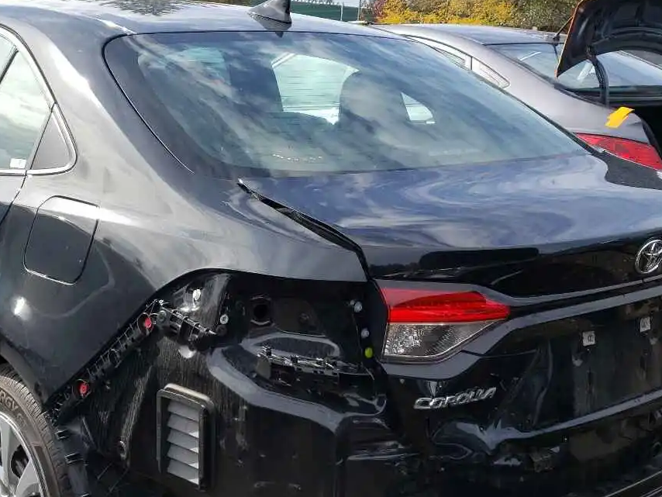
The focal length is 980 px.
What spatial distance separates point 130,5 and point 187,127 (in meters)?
0.95

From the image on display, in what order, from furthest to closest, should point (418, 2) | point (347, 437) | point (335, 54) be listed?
point (418, 2) > point (335, 54) > point (347, 437)

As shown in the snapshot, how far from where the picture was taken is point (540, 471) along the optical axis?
2.21 metres

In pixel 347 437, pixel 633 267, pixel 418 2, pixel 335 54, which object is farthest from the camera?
pixel 418 2

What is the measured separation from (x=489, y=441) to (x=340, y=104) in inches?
47.2

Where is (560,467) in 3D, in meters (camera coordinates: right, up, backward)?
(0.52, -0.50, -2.26)

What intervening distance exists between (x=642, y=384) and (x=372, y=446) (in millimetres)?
852

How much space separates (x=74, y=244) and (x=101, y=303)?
20 cm

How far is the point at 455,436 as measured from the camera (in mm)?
2024

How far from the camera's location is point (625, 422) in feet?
8.01

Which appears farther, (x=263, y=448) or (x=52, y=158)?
(x=52, y=158)

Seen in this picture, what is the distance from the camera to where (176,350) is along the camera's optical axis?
2097 millimetres

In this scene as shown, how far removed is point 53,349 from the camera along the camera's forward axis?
2343mm

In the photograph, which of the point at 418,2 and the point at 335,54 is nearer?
the point at 335,54

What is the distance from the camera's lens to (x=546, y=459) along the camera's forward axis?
2215 millimetres

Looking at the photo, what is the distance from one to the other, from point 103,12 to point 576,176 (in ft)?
4.88

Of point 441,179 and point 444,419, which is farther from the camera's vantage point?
point 441,179

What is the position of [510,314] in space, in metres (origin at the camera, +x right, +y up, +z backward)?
(0.37, -0.14, -2.08)

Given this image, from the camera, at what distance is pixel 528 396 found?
2154 mm

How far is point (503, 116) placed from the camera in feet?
10.5

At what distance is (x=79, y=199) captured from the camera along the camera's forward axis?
2431 millimetres

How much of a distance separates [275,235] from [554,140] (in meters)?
1.40

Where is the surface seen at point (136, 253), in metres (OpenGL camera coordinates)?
(-0.45, -0.01, -2.22)
